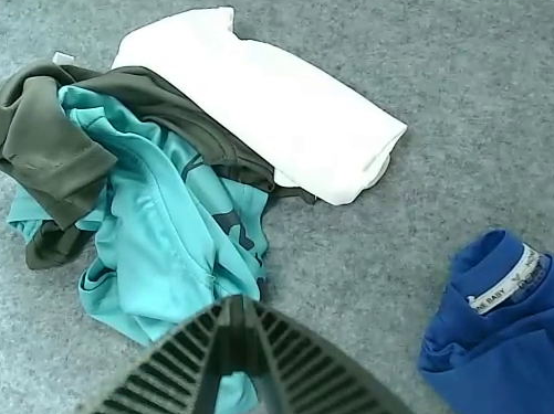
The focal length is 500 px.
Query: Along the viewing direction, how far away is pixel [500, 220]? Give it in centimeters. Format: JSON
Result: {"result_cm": 35.3}
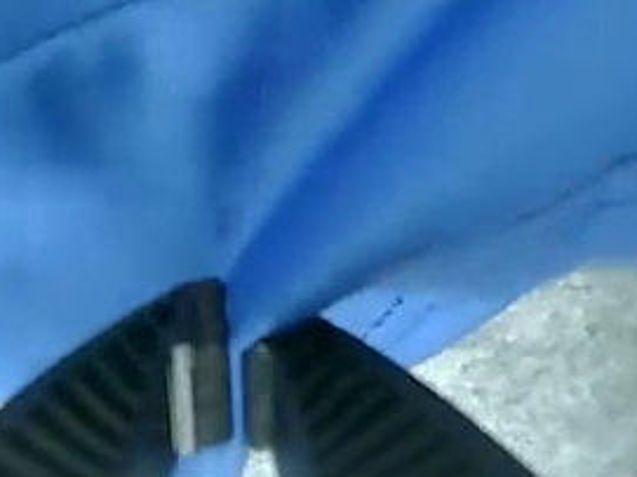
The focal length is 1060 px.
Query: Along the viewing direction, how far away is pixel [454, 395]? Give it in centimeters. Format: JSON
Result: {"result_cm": 21.1}
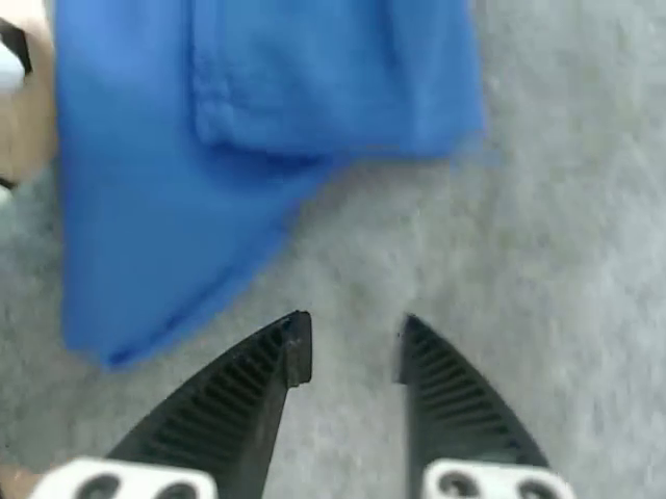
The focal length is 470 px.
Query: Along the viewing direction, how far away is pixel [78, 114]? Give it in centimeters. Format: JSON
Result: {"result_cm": 13.9}
